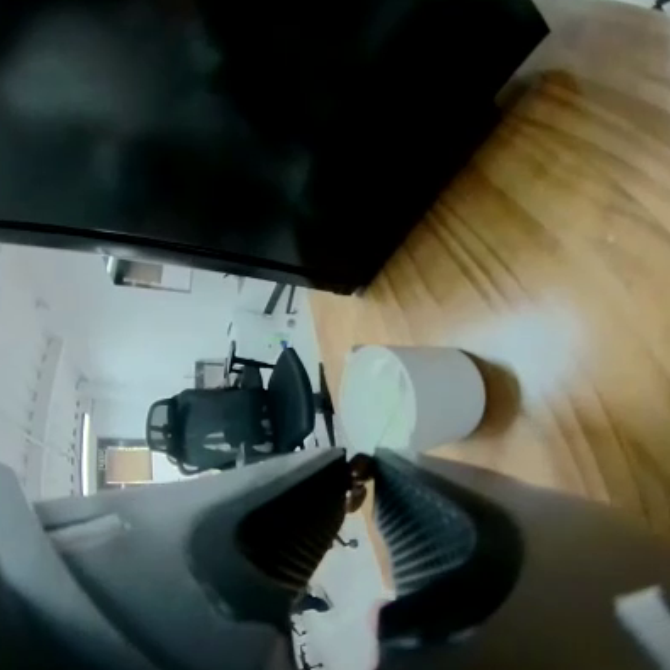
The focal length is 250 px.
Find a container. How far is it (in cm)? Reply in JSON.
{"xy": [423, 396], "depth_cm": 14.7}
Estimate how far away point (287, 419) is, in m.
1.31
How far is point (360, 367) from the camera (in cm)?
18.8
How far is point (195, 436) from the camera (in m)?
1.24
